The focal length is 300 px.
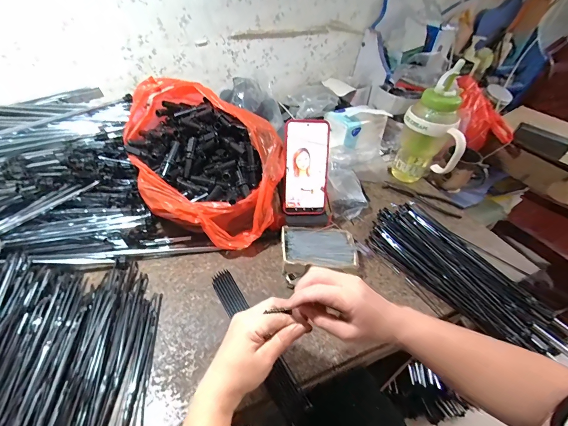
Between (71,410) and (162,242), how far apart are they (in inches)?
10.57

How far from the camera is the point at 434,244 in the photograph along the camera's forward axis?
1.905 feet

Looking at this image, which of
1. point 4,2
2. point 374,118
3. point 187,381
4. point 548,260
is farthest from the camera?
point 548,260

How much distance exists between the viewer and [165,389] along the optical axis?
1.230 ft

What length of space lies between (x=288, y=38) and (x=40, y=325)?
31.25 inches

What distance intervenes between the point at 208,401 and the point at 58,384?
0.207 meters

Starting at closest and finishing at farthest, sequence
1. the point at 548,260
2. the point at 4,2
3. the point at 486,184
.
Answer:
the point at 4,2
the point at 486,184
the point at 548,260

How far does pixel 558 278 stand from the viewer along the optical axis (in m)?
1.255

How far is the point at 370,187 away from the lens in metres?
0.740

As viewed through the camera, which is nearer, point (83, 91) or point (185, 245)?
point (185, 245)

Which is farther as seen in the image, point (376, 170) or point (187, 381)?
point (376, 170)

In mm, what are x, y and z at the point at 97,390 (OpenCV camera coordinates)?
(-230, 218, 355)

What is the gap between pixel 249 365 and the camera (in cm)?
29.3

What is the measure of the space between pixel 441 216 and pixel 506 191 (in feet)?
1.804

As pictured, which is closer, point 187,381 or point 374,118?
point 187,381

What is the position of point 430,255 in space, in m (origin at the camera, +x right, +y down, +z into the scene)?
(0.260, 0.077, 0.561)

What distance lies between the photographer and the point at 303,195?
0.546m

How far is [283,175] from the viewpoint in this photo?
0.521 m

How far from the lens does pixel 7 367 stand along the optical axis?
1.076 feet

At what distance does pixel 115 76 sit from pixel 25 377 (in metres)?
0.601

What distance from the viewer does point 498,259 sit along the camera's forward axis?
2.000 feet

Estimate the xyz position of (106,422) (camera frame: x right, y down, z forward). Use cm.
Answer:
(-20.9, 24.6, 33.9)

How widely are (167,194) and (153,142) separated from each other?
0.120 m
